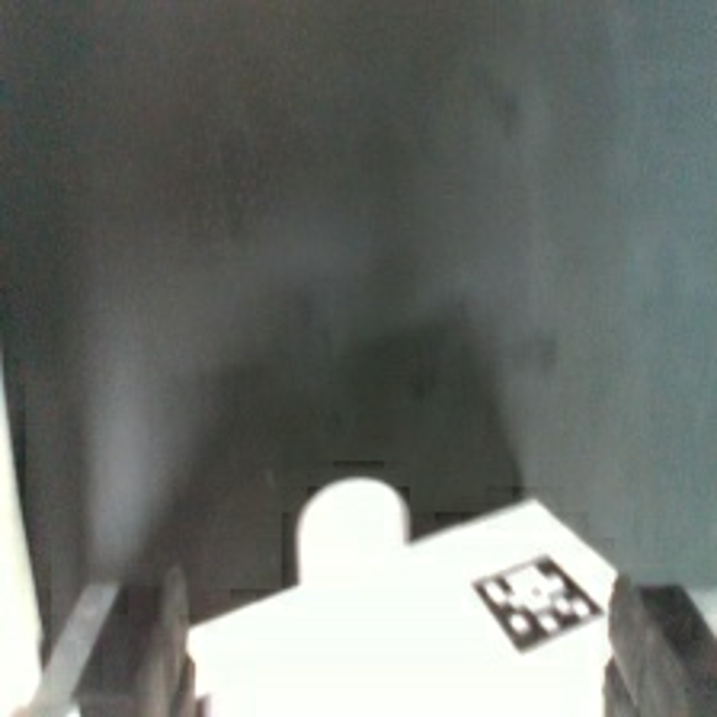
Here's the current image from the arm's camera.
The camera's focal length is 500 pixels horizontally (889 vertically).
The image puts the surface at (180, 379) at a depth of 4.3 inches.
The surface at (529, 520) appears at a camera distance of 5.1 inches.
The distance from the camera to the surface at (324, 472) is 4.8 inches.
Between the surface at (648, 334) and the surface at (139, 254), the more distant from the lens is the surface at (648, 334).
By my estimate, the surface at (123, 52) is 4.0 inches from the camera.
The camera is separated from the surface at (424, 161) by 4.8 inches.
